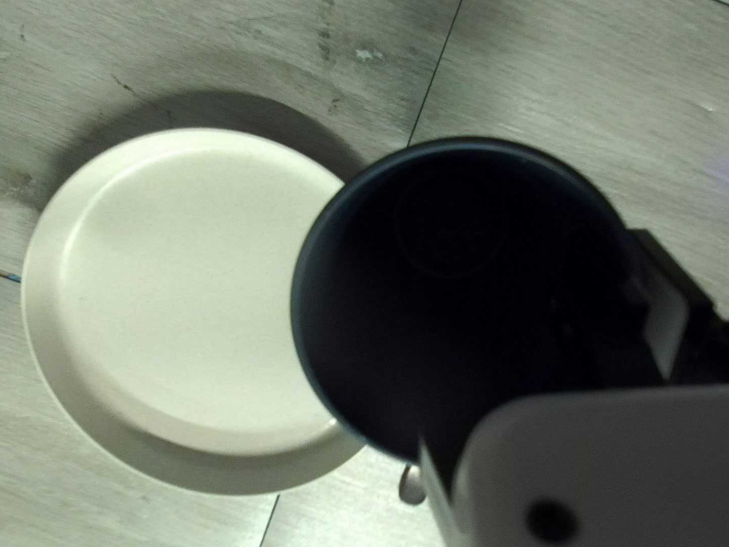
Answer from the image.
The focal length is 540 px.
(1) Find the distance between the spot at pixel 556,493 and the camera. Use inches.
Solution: 2.8
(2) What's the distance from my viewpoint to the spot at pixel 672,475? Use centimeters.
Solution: 7.0
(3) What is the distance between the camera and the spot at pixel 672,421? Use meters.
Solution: 0.078
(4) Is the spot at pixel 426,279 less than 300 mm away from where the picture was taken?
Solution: Yep.
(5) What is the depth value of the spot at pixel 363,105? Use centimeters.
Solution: 33.2
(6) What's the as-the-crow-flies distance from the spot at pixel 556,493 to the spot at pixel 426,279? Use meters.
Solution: 0.161
